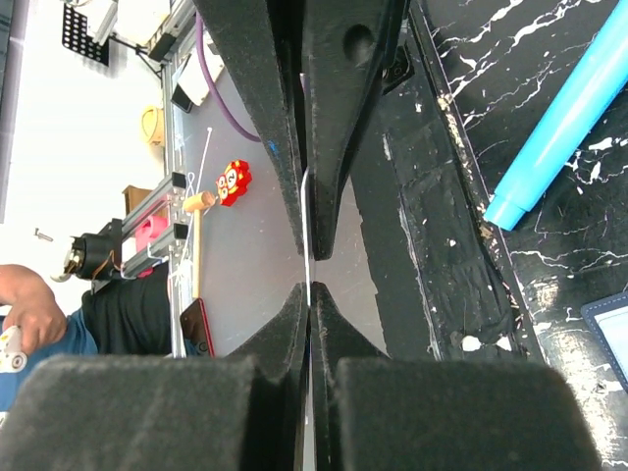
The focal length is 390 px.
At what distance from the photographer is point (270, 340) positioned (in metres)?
0.09

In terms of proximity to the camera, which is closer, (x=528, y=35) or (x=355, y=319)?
(x=528, y=35)

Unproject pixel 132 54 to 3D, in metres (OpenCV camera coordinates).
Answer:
(-1.217, -1.240, 2.553)

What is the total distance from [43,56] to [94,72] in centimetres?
26.5

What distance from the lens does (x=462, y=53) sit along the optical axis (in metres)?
0.37

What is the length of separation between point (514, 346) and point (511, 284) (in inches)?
2.00

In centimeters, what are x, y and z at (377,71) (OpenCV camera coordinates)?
(1.8, -4.8, 11.0)

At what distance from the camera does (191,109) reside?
30.60 inches

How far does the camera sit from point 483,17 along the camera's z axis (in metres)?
0.36

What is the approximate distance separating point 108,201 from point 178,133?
1.85 meters

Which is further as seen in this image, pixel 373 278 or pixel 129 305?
pixel 129 305

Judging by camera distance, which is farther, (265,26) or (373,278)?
(373,278)

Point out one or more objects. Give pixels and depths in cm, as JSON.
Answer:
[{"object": "thin pale card", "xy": [305, 218], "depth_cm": 13.2}, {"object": "cyan toy microphone", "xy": [558, 108], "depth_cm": 27.7}]

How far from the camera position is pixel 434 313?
362 mm

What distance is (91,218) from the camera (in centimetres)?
231.1

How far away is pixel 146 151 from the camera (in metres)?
2.55

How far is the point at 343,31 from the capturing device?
97 millimetres

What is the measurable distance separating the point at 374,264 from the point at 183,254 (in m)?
0.44
